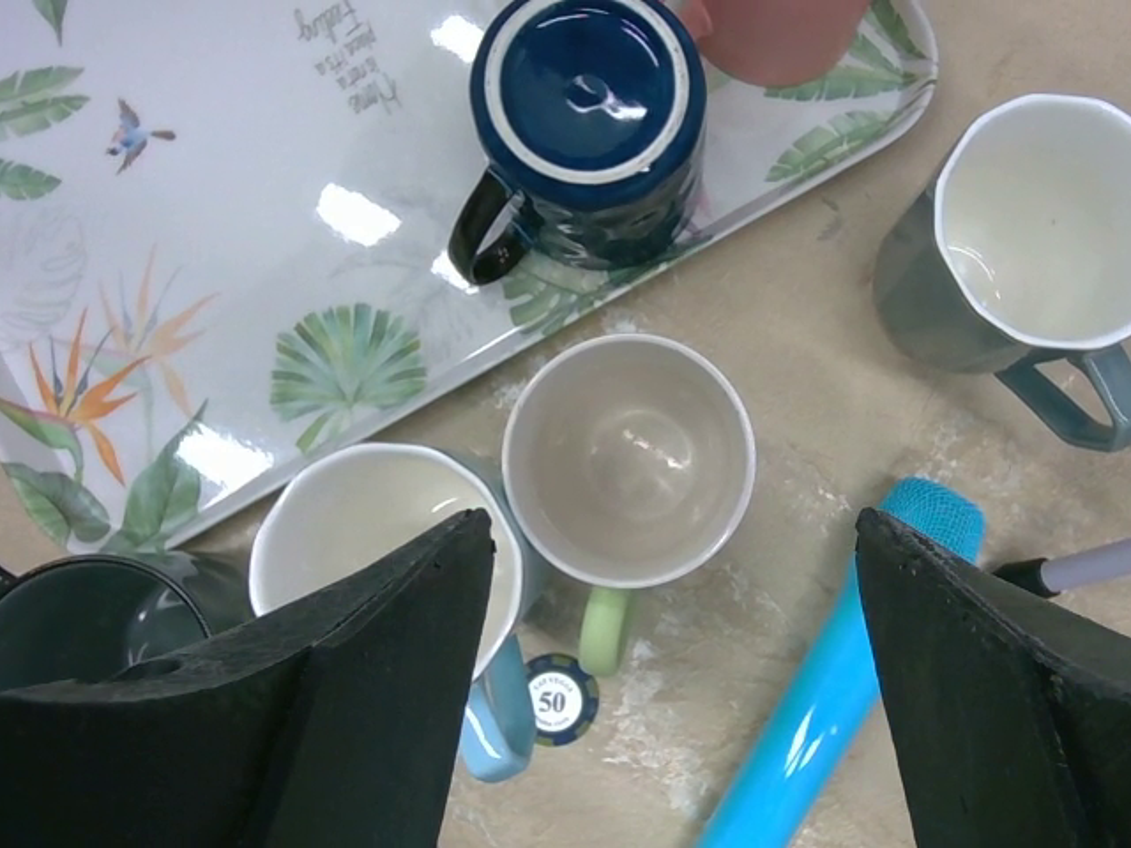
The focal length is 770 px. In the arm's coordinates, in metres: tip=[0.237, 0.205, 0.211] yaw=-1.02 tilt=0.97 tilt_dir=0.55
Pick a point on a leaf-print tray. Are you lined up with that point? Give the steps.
Leaf-print tray: at (198, 159)
Going straight down, the gripper lands at: (670, 566)
Offset right in the picture ~ -0.214 m
Offset up in the picture ~ 0.179 m
Picture right, in the arm's axes = (cos(yaw), sin(yaw)) = (cos(-1.02), sin(-1.02)) = (0.523, -0.852)
Picture up, in the arm's axes = (-sin(yaw), cos(yaw)) = (0.852, 0.523)
Move = offset right * picture right + offset up * picture up = -0.214 * (0.523, -0.852) + 0.179 * (0.852, 0.523) = (0.041, 0.276) m
New position = tip + move = (0.237, 0.205) + (0.041, 0.276) = (0.278, 0.481) m
Length of the move = sqrt(0.041**2 + 0.276**2) = 0.279 m
Lined up (within 0.02 m)? 0.279 >= 0.02, so no
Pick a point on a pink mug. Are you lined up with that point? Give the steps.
Pink mug: at (776, 43)
Going straight down, the gripper lands at: (670, 566)
Offset right in the picture ~ 0.044 m
Offset up in the picture ~ 0.216 m
Picture right, in the arm's axes = (cos(yaw), sin(yaw)) = (cos(-1.02), sin(-1.02)) = (0.523, -0.852)
Picture up, in the arm's axes = (-sin(yaw), cos(yaw)) = (0.852, 0.523)
Move = offset right * picture right + offset up * picture up = 0.044 * (0.523, -0.852) + 0.216 * (0.852, 0.523) = (0.207, 0.075) m
New position = tip + move = (0.237, 0.205) + (0.207, 0.075) = (0.444, 0.280) m
Length of the move = sqrt(0.207**2 + 0.075**2) = 0.220 m
Lined up (within 0.02 m)? 0.220 >= 0.02, so no
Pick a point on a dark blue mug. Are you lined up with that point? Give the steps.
Dark blue mug: at (589, 80)
Going straight down, the gripper lands at: (670, 566)
Offset right in the picture ~ -0.028 m
Offset up in the picture ~ 0.164 m
Picture right, in the arm's axes = (cos(yaw), sin(yaw)) = (cos(-1.02), sin(-1.02)) = (0.523, -0.852)
Picture up, in the arm's axes = (-sin(yaw), cos(yaw)) = (0.852, 0.523)
Move = offset right * picture right + offset up * picture up = -0.028 * (0.523, -0.852) + 0.164 * (0.852, 0.523) = (0.125, 0.110) m
New position = tip + move = (0.237, 0.205) + (0.125, 0.110) = (0.362, 0.315) m
Length of the move = sqrt(0.125**2 + 0.110**2) = 0.167 m
Lined up (within 0.02 m)? 0.167 >= 0.02, so no
